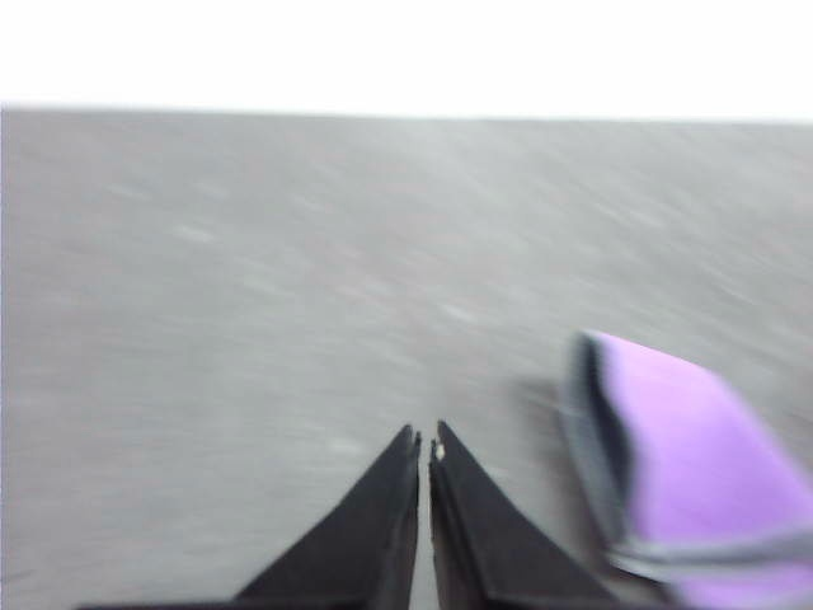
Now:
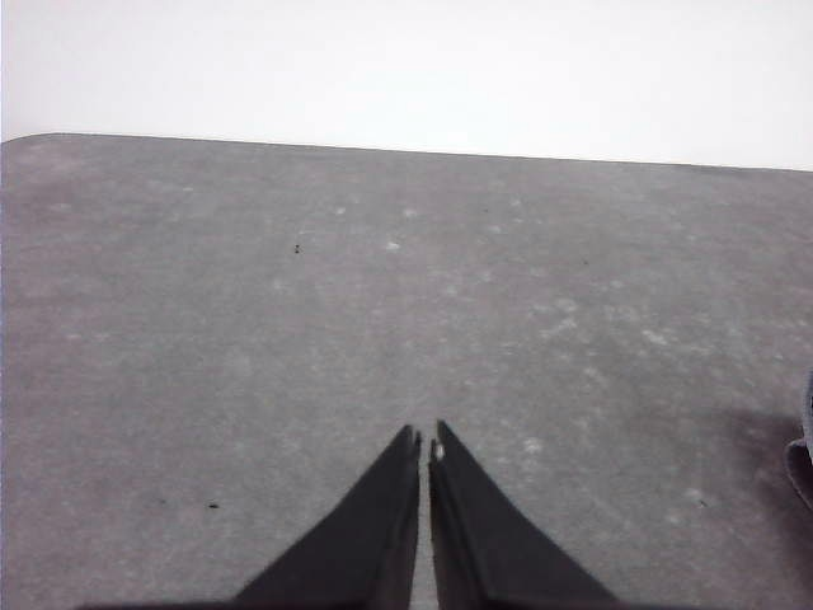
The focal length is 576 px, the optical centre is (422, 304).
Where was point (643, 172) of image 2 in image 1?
[452, 128]
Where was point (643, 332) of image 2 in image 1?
[445, 307]
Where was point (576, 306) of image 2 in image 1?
[384, 287]
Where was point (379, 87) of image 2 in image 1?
[164, 41]
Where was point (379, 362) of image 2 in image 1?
[180, 378]
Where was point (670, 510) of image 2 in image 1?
hidden
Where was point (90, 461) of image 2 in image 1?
out of view
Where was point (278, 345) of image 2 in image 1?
[62, 372]
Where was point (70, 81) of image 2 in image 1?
out of view
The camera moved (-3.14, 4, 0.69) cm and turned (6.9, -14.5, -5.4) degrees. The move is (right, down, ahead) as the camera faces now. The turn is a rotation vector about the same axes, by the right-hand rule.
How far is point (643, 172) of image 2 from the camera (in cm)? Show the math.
Match in image 1: (452, 128)
Lens distortion: small
Corrected for the turn = (452, 128) rotated by (-6.9, 14.5, 5.4) degrees = (614, 206)
Parallax in y = 206 - 172 = 34 px
Pixels from centre = 206 - 304 = -98 px
Depth = (focal length · move down - pixels from centre · move ahead) / parallax = (576 · 4 - (-98) · 0.69) / 34 = (2304 - (-67.62)) / 34 = 2371.62 / 34 = 69.8 cm
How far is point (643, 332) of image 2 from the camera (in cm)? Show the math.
Match in image 1: (445, 307)
Lens distortion: small
Corrected for the turn = (445, 307) rotated by (-6.9, 14.5, 5.4) degrees = (593, 388)
Parallax in y = 388 - 332 = 56 px
Pixels from centre = 388 - 304 = 84 px
Depth = (focal length · move down - pixels from centre · move ahead) / parallax = (576 · 4 - 84 · 0.69) / 56 = (2304 - 57.96) / 56 = 2246.04 / 56 = 40.1 cm
